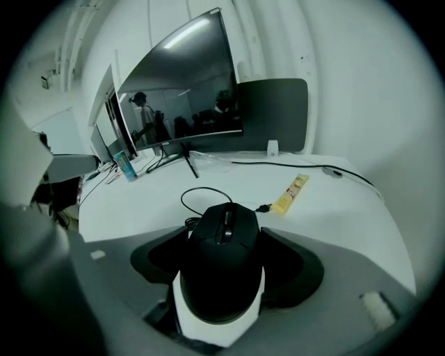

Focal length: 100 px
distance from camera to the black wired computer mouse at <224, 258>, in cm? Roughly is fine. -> 7 cm
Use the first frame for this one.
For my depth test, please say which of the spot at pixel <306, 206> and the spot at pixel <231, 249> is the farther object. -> The spot at pixel <306, 206>
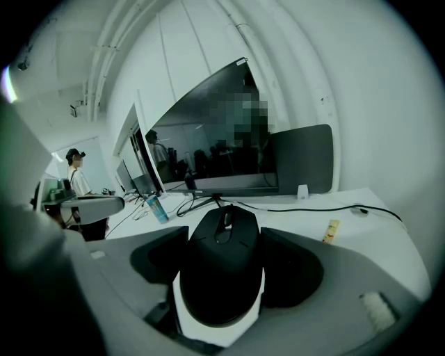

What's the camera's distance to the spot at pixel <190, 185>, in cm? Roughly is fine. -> 45 cm
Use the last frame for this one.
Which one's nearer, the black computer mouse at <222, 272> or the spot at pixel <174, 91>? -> The black computer mouse at <222, 272>
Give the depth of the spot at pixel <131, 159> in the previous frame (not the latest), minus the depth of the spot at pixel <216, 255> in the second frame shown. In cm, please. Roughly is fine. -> 62 cm
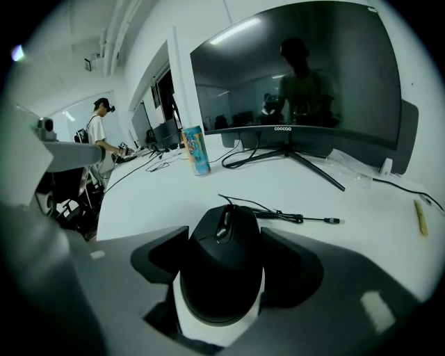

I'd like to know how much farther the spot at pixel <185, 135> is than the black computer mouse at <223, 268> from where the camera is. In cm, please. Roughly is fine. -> 19 cm
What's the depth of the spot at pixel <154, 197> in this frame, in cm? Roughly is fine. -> 26 cm
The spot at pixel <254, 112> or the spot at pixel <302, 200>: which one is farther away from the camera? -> The spot at pixel <254, 112>
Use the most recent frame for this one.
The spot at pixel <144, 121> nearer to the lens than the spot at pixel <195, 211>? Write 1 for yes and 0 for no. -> 0
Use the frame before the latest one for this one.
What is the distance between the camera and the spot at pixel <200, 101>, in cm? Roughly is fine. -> 27 cm
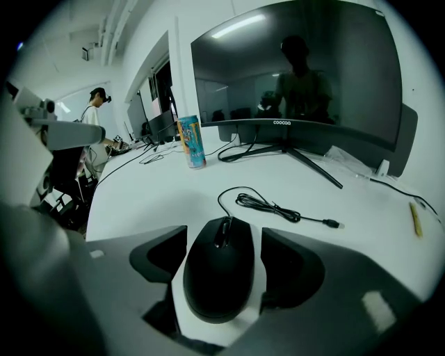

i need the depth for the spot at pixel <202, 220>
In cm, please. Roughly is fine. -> 15 cm
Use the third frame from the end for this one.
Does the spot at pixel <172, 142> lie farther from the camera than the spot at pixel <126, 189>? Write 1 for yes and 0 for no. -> 0
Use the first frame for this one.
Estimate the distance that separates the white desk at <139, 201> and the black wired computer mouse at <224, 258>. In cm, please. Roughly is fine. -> 33 cm
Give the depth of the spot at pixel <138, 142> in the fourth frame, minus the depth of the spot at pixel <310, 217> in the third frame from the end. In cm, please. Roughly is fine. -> 96 cm
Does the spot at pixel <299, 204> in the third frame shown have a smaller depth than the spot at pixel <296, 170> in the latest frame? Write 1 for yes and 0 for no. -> 1
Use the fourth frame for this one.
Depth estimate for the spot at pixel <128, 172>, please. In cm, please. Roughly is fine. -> 37 cm
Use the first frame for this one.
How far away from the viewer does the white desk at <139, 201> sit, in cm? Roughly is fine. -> 27 cm
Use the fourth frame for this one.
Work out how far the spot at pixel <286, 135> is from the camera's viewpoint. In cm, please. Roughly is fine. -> 30 cm
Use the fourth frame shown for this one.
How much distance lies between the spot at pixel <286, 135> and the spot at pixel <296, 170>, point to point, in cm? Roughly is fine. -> 13 cm
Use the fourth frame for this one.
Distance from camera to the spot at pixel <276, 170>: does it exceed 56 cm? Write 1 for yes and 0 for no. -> 0
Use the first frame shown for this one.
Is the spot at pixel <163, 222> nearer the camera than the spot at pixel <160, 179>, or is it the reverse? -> The spot at pixel <163, 222>
